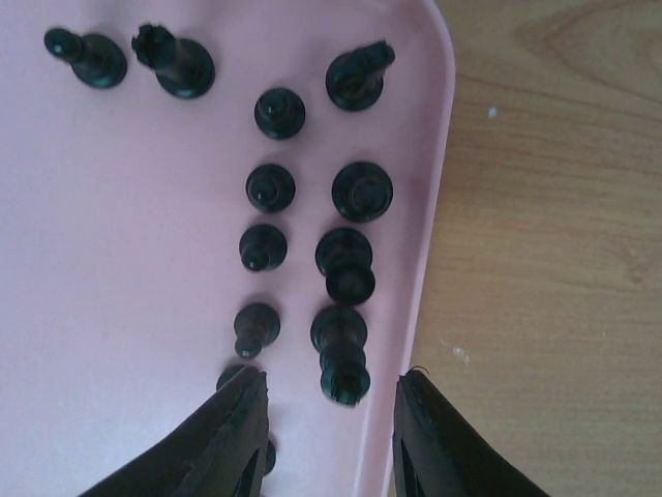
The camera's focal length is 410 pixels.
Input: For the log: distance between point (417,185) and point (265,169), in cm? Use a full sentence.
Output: As the crow flies, point (417,185) to point (265,169) is 4.9 centimeters.
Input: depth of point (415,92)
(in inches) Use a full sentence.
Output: The distance from the camera to point (415,92) is 5.0 inches.
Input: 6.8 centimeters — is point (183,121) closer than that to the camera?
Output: no
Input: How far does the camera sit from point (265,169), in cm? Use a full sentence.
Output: From the lens, point (265,169) is about 12.6 centimeters away.
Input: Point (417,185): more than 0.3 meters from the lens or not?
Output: no
